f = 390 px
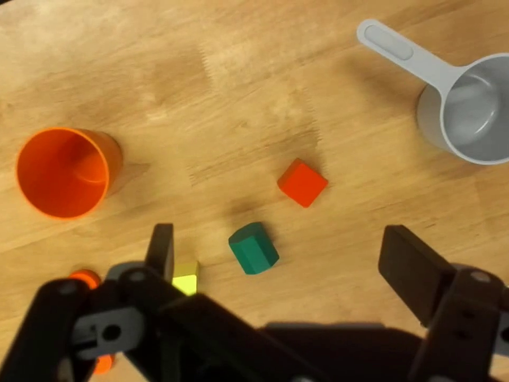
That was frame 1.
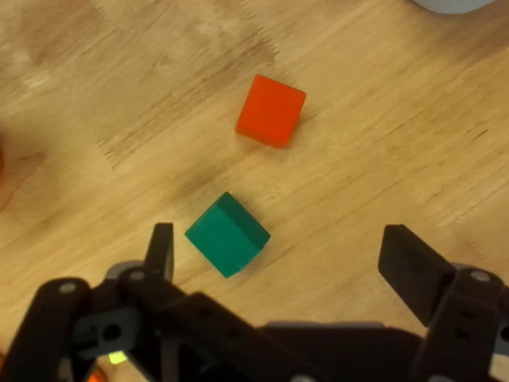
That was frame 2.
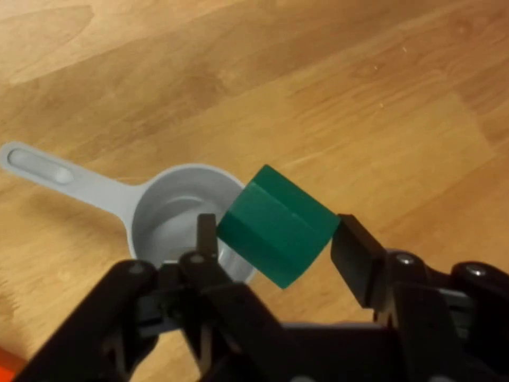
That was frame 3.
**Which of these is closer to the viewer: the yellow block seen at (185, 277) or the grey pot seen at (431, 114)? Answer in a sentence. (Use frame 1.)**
The closer one is the grey pot.

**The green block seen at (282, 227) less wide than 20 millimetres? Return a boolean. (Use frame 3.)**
false

